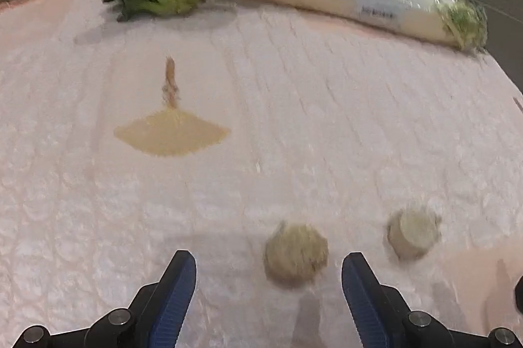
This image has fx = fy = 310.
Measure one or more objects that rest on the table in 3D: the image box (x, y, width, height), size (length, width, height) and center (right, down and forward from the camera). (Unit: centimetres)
beige ginger piece: [264, 222, 64, 64], [2.8, 2.8, 1.5], [1.6, 4.0, 14.4] cm
beige ginger piece: [388, 207, 52, 53], [2.6, 2.5, 1.9], [8.4, 3.3, 15.6] cm

